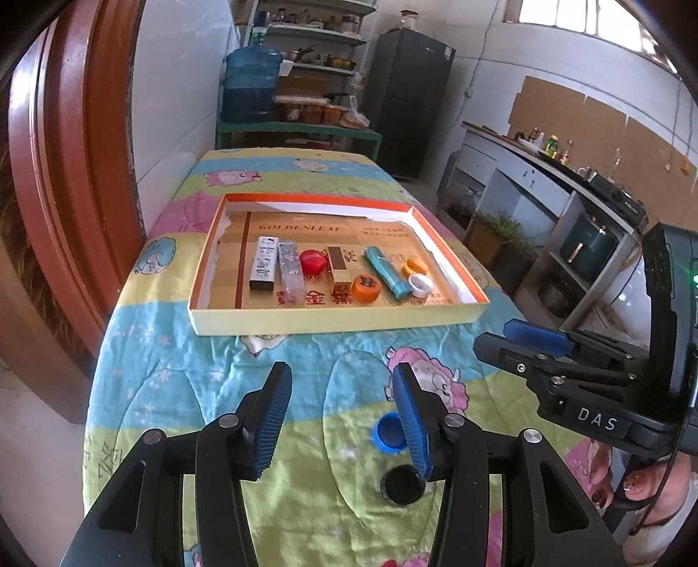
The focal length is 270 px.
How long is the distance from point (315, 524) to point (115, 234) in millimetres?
330

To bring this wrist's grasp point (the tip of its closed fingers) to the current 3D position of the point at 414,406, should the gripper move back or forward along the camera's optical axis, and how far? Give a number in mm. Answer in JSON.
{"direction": "back", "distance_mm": 43}

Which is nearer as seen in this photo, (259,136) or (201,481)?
(201,481)

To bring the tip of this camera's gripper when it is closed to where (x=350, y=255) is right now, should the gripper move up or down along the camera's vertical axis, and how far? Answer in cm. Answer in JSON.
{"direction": "up", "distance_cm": 8.8}

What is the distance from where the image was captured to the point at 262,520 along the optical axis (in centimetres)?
11.9

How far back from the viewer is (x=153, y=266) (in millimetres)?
251

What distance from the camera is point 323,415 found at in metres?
0.184

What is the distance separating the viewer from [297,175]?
0.517m

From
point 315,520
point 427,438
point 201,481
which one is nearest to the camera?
point 201,481

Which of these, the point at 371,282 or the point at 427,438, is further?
the point at 371,282

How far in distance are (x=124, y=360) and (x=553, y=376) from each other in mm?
299

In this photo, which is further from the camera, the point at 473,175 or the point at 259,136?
the point at 259,136

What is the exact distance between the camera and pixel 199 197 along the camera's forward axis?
0.374m

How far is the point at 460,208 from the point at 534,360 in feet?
5.763

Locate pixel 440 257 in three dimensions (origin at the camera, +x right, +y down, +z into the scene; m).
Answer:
(0.134, -0.058, 0.356)

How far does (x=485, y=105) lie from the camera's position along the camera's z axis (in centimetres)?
157.6

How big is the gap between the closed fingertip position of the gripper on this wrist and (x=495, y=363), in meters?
0.092

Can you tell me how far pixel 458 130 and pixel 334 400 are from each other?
100.88 inches

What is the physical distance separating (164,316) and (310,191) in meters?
0.348

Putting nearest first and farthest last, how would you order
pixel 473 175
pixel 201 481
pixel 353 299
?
pixel 201 481 < pixel 353 299 < pixel 473 175

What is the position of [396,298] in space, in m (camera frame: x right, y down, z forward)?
(0.057, -0.001, 0.290)

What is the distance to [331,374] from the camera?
0.211m

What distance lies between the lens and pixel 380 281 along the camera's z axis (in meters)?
0.306

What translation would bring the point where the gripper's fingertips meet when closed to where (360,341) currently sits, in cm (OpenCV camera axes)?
(1.5, 0.3, 10.7)

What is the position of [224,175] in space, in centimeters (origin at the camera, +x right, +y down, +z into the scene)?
(-24.6, -25.6, 47.5)

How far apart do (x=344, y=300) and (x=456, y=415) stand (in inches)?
7.91

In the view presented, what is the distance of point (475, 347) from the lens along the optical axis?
6.04 inches
